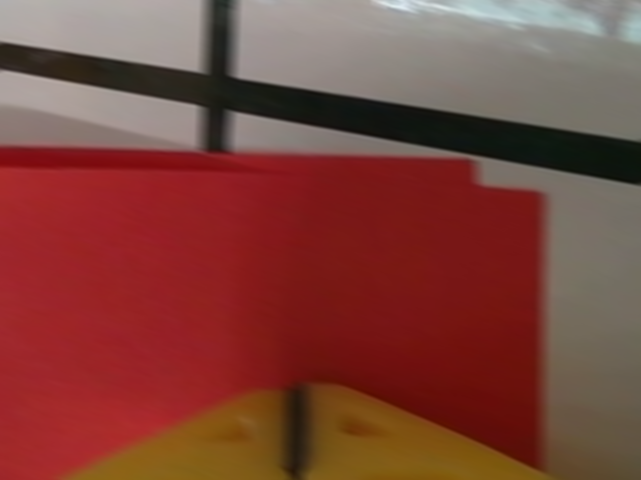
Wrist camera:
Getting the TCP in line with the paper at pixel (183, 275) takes 14 millimetres left and 14 millimetres up.
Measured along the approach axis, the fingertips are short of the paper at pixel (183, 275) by 12 millimetres.
